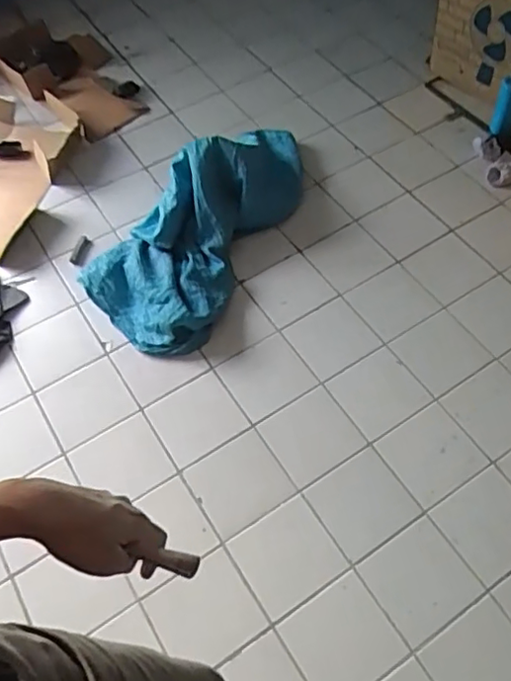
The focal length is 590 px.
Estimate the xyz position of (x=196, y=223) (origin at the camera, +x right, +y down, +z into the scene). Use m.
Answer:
(-0.159, -0.325, 1.720)

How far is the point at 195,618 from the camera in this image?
3.982ft

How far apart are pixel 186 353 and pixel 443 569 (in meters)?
0.82

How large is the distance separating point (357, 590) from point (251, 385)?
55.2 cm

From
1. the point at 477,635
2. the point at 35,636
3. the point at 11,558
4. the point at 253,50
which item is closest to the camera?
the point at 35,636

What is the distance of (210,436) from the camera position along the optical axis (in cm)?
145.0

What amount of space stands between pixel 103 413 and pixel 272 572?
586 millimetres

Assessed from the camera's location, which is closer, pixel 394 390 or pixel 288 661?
pixel 288 661

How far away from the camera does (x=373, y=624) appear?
115.7cm

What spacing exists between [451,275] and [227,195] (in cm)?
67.7

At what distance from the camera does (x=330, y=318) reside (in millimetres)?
1564

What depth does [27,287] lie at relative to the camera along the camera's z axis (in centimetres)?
177.2

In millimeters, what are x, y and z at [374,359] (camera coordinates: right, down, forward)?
(306, 49, 1487)

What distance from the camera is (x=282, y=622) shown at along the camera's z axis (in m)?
1.19

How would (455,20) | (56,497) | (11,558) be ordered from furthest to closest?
(455,20), (11,558), (56,497)

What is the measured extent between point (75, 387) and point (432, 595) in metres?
0.99

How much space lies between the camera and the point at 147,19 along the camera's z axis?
2350mm

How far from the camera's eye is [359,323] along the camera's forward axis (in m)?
1.54

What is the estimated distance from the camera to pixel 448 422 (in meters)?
1.35

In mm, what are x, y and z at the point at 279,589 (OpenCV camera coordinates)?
(53, 526, 1229)

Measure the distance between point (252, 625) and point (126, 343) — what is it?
77.9 centimetres

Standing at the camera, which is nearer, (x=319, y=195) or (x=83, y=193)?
(x=319, y=195)

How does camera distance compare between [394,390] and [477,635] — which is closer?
[477,635]
